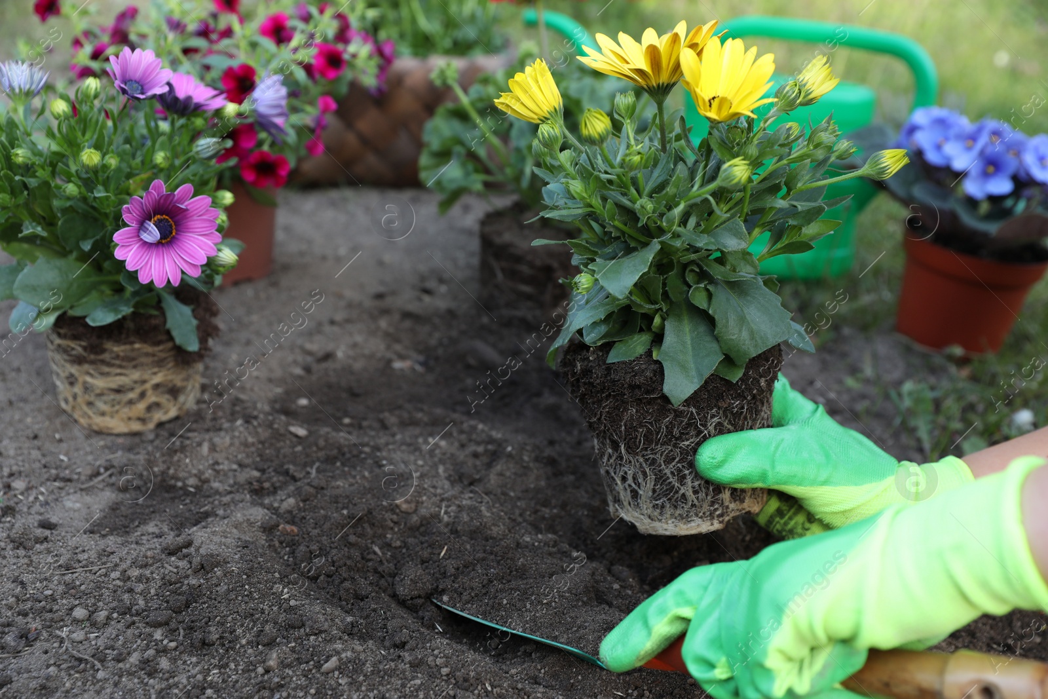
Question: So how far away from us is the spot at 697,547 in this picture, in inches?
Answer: ~28 inches.

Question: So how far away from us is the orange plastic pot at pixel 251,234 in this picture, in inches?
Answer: ~37 inches.

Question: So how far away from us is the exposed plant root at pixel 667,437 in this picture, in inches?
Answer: ~25 inches.

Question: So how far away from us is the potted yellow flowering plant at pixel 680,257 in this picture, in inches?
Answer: ~24 inches.

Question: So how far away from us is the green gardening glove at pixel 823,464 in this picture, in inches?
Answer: ~25 inches.

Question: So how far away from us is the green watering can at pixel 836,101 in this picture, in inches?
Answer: ~37 inches.

